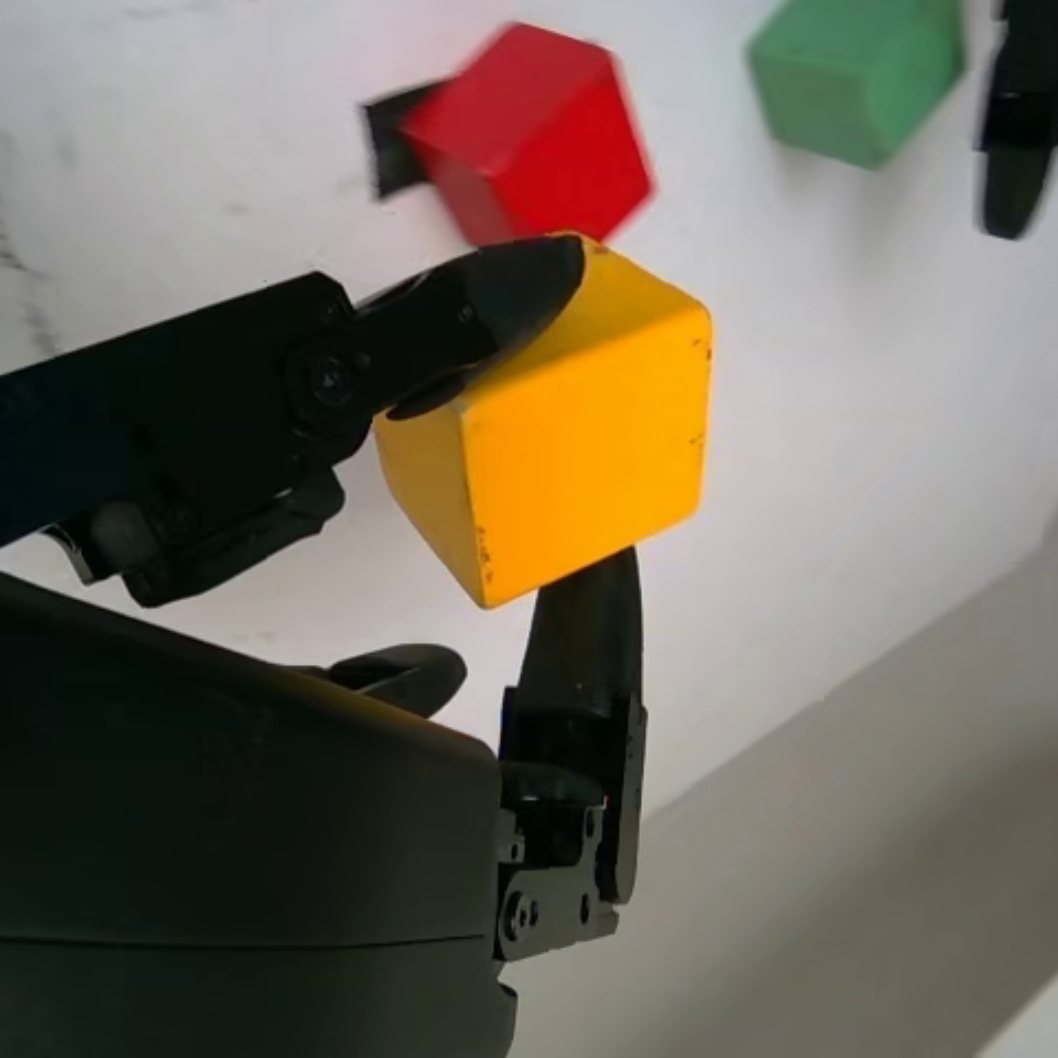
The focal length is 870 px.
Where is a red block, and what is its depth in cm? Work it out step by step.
Location: (538, 128)
Edge pixels: (446, 200), (622, 92)
Size in pixels = √((622 - 446)² + (200 - 92)²) = 206 px
Physical size ≈ 5.8 cm
Depth = focal length · physical size / size in pixels = 870 · 5.8 / 206 = 24.5 cm
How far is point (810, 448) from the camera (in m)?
0.499
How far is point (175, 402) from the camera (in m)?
0.082
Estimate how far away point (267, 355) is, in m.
0.087
